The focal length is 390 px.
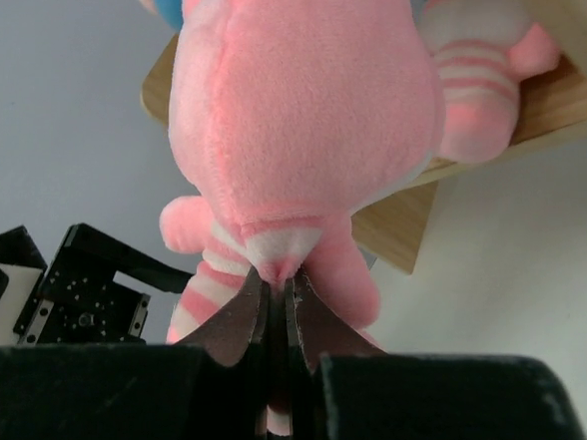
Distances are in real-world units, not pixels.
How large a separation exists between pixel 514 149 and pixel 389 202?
34.3 centimetres

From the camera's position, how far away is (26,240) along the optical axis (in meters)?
0.34

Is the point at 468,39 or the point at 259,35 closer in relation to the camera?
the point at 259,35

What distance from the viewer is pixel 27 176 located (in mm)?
606

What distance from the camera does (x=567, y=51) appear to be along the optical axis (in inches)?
8.26

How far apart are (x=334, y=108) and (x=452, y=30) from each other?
252 millimetres

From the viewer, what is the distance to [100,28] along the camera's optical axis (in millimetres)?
611

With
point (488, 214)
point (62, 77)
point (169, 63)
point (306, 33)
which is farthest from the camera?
point (62, 77)

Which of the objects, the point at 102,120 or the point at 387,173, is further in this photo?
the point at 102,120

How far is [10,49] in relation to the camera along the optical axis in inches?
22.75

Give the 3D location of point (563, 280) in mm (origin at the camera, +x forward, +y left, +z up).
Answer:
(425, -295, -67)

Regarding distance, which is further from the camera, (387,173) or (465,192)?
(465,192)

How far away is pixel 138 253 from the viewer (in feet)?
1.07

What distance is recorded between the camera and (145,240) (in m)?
0.67

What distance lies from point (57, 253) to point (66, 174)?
14.84 inches

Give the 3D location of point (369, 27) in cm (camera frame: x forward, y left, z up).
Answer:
(11.0, -2.2, 5.4)

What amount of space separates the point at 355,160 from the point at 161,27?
2.146 ft

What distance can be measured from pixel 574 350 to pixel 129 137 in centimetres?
66.2

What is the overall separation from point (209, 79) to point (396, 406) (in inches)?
3.93

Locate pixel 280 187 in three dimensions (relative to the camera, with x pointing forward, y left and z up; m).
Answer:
(0.111, 0.004, 0.009)

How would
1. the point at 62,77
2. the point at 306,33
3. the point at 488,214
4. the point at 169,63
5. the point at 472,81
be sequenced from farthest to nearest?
the point at 62,77
the point at 488,214
the point at 169,63
the point at 472,81
the point at 306,33

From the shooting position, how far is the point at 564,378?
0.38m

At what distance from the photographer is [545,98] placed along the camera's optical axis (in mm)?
283
